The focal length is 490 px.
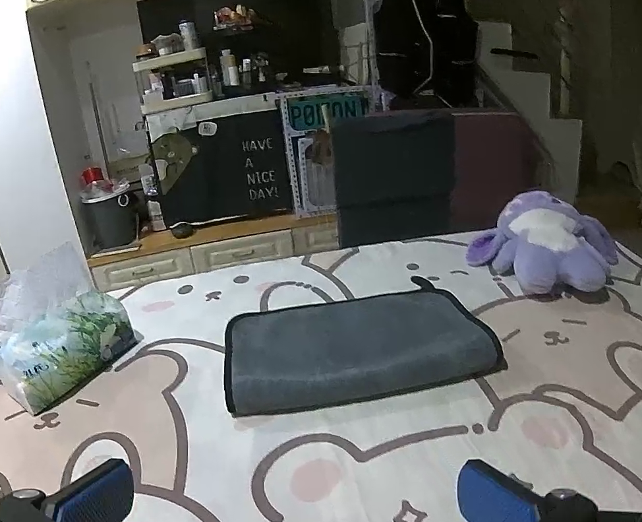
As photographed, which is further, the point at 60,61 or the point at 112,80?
the point at 112,80

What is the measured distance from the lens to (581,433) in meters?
0.406

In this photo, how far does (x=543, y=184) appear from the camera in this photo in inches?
96.02

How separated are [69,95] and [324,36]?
1.288 metres

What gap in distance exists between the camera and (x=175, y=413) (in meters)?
0.480

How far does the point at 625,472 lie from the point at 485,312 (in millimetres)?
284

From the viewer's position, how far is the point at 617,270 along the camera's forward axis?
688mm

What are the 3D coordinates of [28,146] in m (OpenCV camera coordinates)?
(-1.265, -0.558, 1.861)

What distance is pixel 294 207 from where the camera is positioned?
232.2 centimetres

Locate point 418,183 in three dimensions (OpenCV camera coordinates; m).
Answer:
(0.286, -0.232, 1.422)

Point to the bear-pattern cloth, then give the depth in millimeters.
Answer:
[231, 462], 416 millimeters

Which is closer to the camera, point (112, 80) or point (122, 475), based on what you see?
point (122, 475)

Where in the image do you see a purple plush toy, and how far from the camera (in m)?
(548, 251), 0.622 m

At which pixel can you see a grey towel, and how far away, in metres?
[356, 350], 0.536 metres

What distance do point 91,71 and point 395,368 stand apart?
236.4 centimetres

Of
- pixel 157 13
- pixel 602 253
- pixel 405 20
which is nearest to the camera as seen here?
pixel 602 253

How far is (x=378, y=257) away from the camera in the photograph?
2.501 ft

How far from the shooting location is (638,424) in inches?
15.97

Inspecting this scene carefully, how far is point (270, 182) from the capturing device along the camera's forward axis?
88.88 inches

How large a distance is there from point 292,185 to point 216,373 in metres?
1.784
